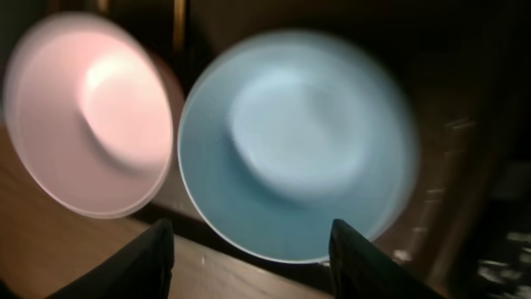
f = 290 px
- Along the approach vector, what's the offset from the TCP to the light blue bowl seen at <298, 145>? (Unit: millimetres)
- 106 millimetres
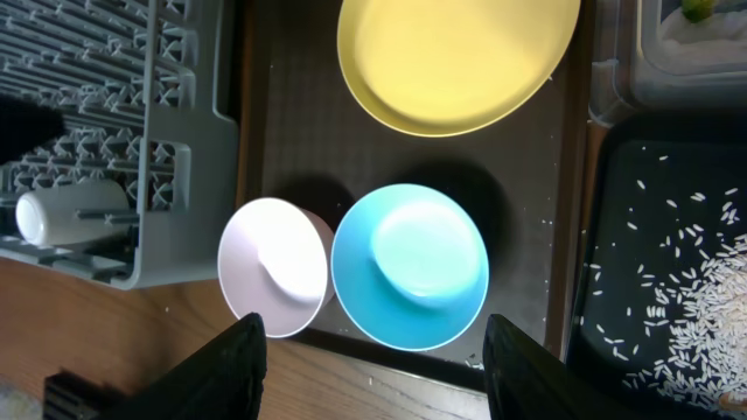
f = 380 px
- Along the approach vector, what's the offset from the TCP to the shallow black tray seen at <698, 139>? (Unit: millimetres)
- 162 millimetres
